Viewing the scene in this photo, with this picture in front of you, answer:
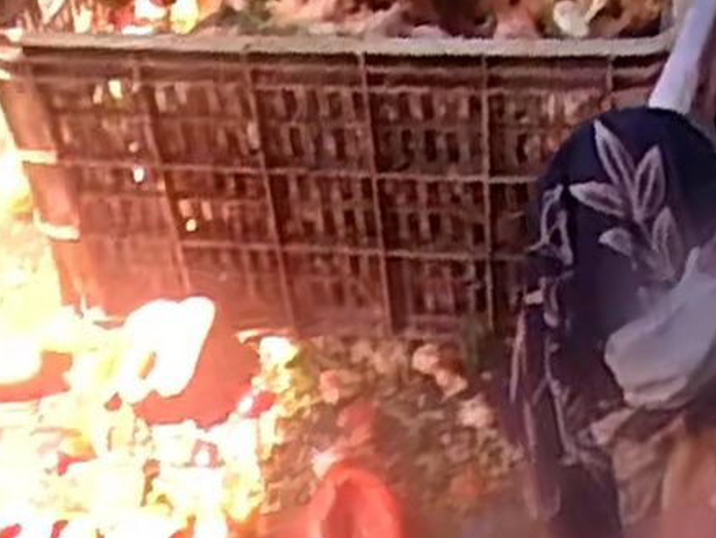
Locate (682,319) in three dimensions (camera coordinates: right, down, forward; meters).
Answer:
(0.140, 0.022, 0.567)

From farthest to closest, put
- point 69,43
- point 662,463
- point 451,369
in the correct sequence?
point 451,369 → point 69,43 → point 662,463

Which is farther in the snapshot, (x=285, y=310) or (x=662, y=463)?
(x=285, y=310)

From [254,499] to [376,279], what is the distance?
0.197 m

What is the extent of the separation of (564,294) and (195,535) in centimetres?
41.4

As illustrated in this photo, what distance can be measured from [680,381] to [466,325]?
0.495m

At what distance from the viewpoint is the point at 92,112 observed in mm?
994

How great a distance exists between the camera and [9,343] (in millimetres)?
1108

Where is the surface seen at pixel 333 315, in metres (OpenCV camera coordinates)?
(-0.020, 0.038, 1.066)

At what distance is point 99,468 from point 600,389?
51.0 cm

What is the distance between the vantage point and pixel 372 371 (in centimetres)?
105.2

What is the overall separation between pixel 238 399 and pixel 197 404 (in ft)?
0.112

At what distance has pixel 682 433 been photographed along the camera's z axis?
0.568 m

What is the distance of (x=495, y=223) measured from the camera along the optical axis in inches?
38.66

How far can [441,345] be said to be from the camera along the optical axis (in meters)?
1.044

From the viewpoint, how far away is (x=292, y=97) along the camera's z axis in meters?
0.914

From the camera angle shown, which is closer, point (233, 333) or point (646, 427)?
point (646, 427)

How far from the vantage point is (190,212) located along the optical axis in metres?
1.020

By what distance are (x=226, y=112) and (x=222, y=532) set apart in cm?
30.2

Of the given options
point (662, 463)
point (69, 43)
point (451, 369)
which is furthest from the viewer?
point (451, 369)

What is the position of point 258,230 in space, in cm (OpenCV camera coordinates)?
(-7.9, -3.0, 102.5)

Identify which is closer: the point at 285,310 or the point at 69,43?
the point at 69,43

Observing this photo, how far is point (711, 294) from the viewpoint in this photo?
571 millimetres
